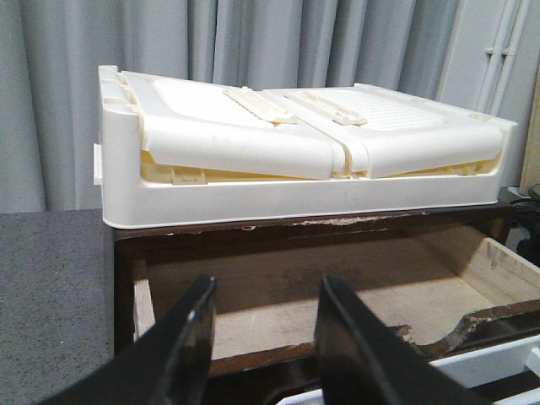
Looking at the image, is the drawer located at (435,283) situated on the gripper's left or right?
right
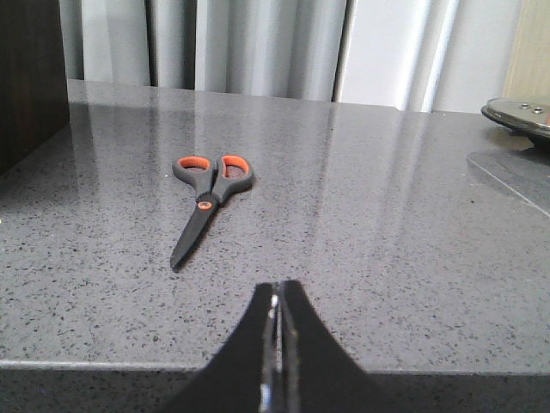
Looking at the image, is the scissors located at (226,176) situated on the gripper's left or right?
left
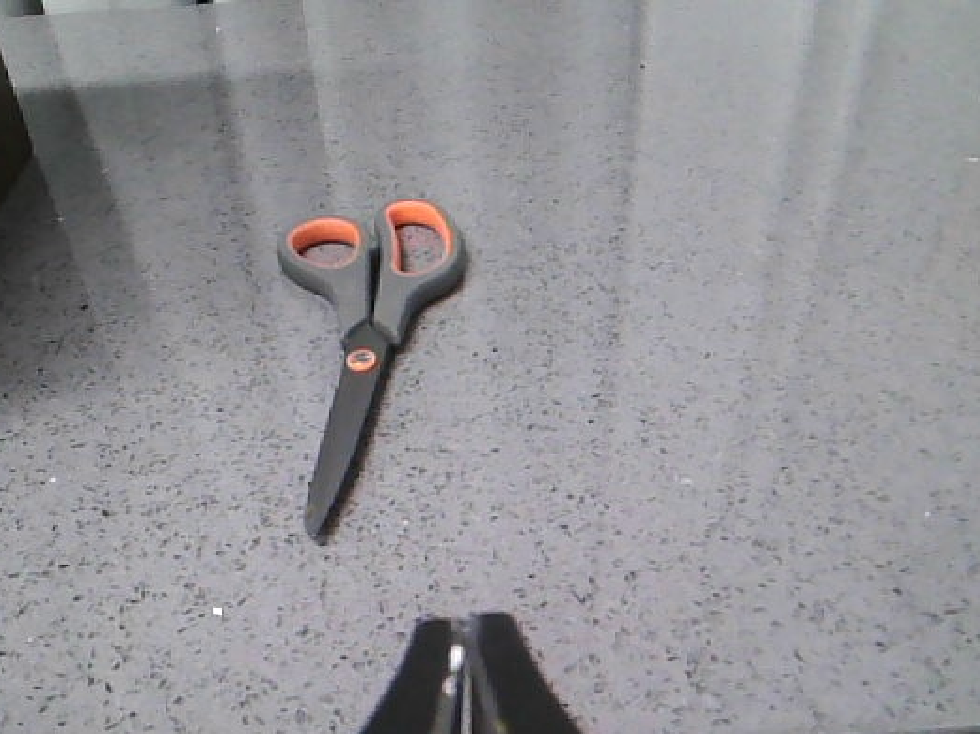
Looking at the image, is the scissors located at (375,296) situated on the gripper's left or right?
left
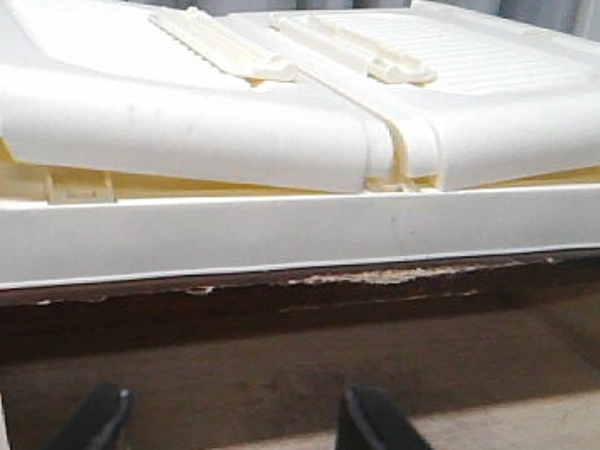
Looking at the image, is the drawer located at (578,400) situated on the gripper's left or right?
right
